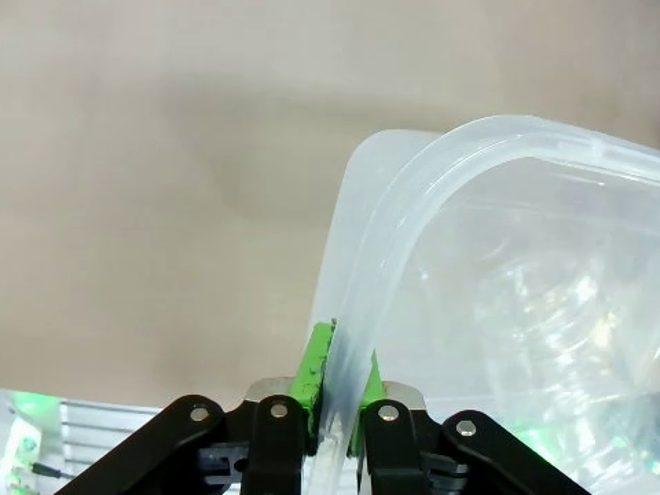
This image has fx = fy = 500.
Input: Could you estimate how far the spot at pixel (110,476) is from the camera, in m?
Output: 0.084 metres
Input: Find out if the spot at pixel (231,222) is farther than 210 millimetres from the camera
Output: Yep
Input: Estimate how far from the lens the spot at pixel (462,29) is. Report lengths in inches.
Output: 13.2 inches
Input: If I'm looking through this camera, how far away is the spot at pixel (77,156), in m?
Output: 0.290 metres
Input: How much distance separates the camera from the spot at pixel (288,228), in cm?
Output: 34.6 centimetres
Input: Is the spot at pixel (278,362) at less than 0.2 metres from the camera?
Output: Nope
